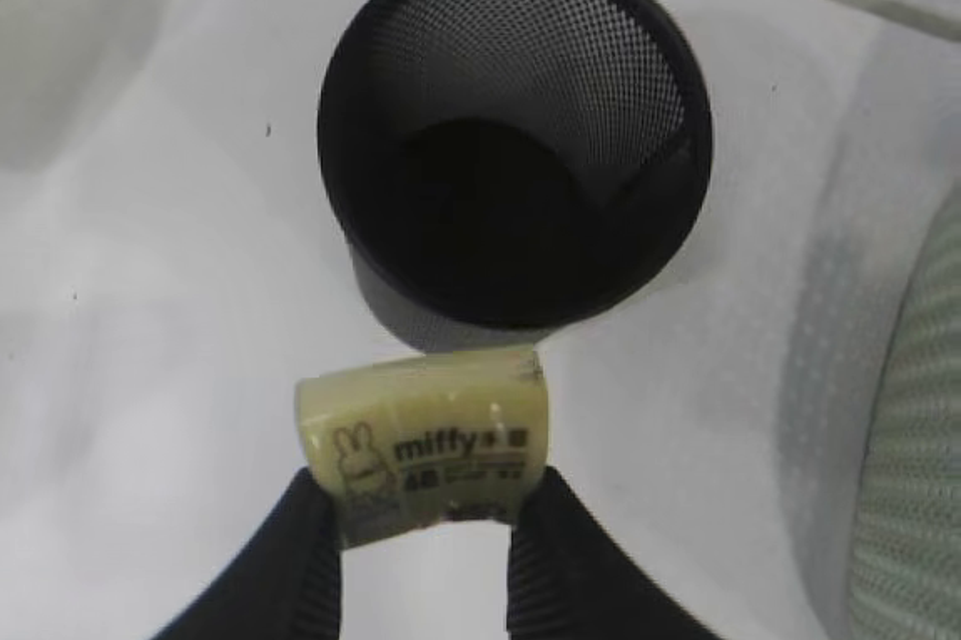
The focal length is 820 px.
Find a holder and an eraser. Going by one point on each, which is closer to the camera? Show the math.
Holder: pixel (513, 132), depth ~ 27.0 cm
Eraser: pixel (423, 435), depth ~ 10.3 cm
Depths: 10.3 < 27.0
Closer to the camera: eraser
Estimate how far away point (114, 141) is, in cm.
27.5
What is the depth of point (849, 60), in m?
0.282
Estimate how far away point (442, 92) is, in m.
0.243
